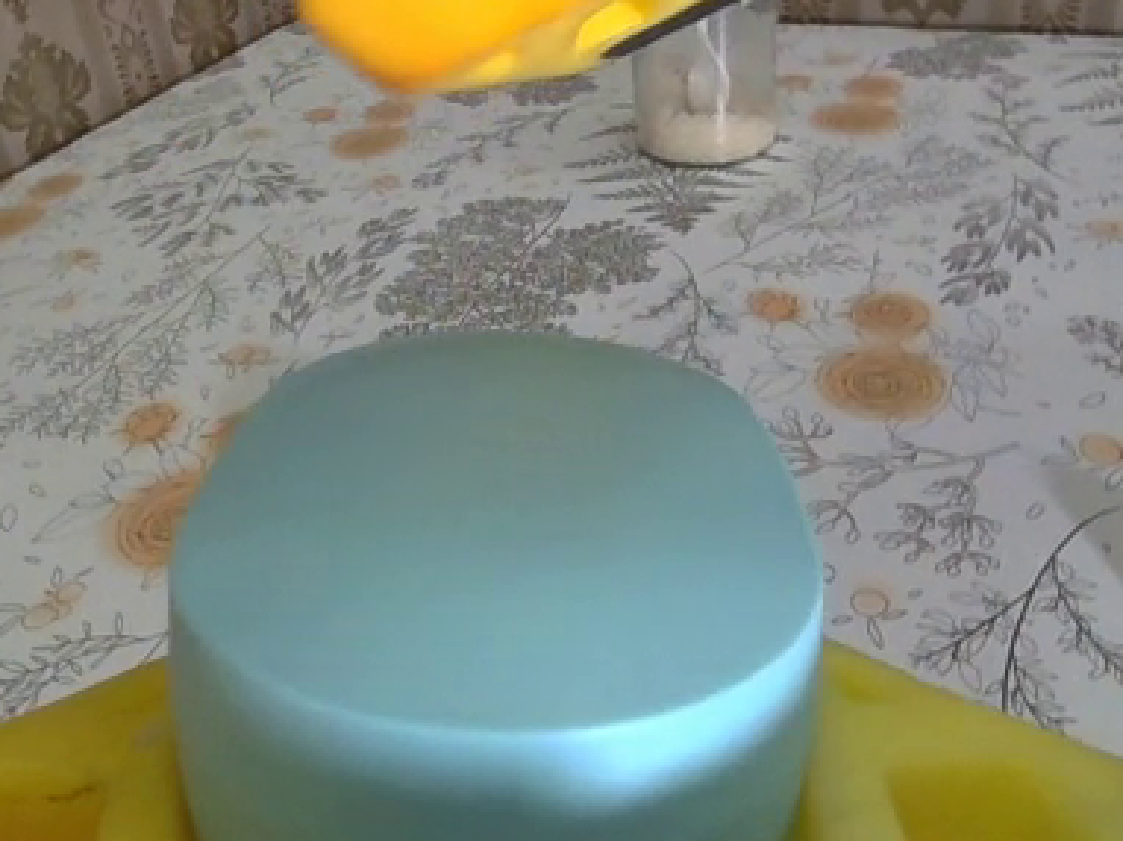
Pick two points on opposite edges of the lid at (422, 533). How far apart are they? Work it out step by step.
Real span ≈ 3.9 cm
Opposite edges: (183, 533), (809, 533)
Span in pixels = 809 − 183 = 626 px
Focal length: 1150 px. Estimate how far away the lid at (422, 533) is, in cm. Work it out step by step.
Distance = focal length × real span / span in pixels = 1150 × 3.9 / 626 = 7.2 cm
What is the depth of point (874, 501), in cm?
31.6
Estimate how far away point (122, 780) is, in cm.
6.7
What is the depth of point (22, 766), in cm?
6.8
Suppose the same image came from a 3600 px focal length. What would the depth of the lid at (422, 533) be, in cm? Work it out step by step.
Distance = focal length × real span / span in pixels = 3600 × 3.9 / 626 = 22.4 cm
